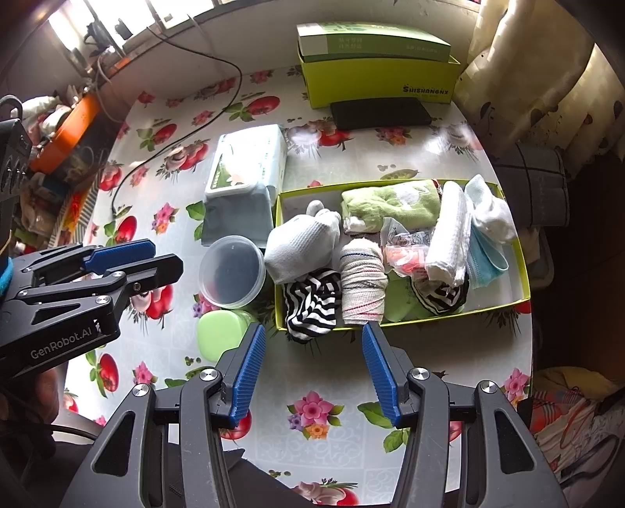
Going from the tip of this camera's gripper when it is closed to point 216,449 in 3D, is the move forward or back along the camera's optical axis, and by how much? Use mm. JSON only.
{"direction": "back", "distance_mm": 81}

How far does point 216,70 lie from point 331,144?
0.394 metres

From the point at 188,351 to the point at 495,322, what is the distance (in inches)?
14.84

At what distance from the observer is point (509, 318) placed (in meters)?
0.212

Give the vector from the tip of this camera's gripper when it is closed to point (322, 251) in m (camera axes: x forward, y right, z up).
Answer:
(0.097, 0.008, 0.050)

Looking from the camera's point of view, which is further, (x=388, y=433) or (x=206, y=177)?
(x=206, y=177)

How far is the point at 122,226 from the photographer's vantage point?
0.350m

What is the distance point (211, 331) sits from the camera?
20.1 centimetres

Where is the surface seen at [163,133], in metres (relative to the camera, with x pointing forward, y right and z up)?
(0.419, -0.346, 0.307)

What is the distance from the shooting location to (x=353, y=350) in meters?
0.236

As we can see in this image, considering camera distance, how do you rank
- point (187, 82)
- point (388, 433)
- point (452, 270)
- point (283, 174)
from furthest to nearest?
point (187, 82) > point (283, 174) > point (388, 433) > point (452, 270)

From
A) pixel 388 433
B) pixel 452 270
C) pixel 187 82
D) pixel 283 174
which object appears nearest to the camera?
pixel 452 270

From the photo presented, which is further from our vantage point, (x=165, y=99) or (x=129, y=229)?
(x=165, y=99)

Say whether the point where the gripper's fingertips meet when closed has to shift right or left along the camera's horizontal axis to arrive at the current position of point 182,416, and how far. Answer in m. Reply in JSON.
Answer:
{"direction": "left", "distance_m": 0.041}

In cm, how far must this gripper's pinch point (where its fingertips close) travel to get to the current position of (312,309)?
7.9

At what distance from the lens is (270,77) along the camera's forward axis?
42.2cm

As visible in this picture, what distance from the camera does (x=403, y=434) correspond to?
0.645 ft

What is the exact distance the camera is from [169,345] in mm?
266

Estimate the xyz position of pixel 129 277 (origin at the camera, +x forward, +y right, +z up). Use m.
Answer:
(0.106, -0.102, -0.007)

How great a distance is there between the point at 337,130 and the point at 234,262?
263mm

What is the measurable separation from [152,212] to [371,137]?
0.382 metres

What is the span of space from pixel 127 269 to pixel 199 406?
0.305ft

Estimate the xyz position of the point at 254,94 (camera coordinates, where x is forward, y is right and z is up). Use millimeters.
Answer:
(407, -124, 364)

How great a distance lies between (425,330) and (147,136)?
2.215ft

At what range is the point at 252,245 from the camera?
0.221 meters

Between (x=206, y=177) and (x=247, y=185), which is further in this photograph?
(x=206, y=177)

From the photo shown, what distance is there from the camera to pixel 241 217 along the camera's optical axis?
0.826 ft
